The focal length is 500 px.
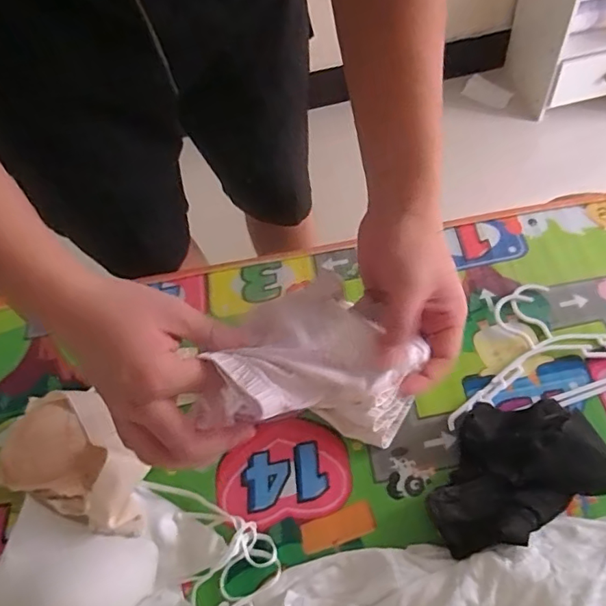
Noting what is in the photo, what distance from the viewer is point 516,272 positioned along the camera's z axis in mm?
638

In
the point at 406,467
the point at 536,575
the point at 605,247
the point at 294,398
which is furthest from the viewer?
the point at 605,247

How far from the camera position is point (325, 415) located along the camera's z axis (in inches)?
22.37

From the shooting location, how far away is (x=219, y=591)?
1.604 feet

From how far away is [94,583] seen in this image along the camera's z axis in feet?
1.620

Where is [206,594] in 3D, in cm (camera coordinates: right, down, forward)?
(-9.3, 28.6, 48.5)

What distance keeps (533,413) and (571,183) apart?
1.268m

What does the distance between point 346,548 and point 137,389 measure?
11.52 inches

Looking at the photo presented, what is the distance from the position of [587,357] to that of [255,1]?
0.525 metres

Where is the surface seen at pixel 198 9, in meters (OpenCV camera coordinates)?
(-0.096, -0.279, 0.512)

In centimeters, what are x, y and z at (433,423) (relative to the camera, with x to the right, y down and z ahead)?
(14.9, 13.7, 54.8)

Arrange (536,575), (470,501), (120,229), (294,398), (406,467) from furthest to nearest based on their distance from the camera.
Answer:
(120,229)
(406,467)
(470,501)
(536,575)
(294,398)

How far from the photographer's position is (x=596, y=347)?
556 mm

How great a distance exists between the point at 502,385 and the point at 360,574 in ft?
0.849

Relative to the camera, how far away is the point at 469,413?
20.97 inches

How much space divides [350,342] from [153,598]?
350 millimetres

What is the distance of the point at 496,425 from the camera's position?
1.665 ft

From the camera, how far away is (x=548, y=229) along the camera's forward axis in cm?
67.0

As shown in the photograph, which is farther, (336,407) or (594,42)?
(594,42)

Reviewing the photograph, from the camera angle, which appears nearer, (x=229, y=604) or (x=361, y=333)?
(x=361, y=333)

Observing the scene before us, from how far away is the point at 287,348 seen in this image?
13.82 inches

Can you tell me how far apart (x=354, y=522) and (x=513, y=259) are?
1.293 ft

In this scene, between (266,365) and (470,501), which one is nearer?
(266,365)
